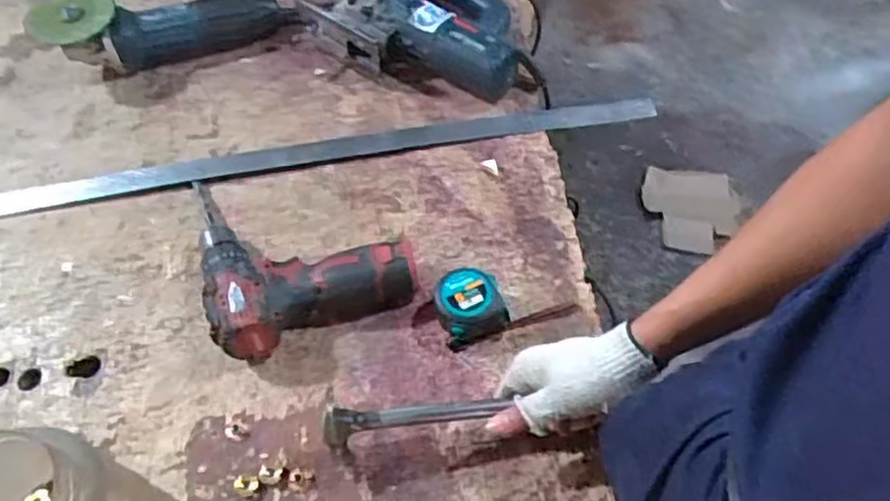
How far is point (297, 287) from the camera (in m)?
0.675
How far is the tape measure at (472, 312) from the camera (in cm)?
66.3
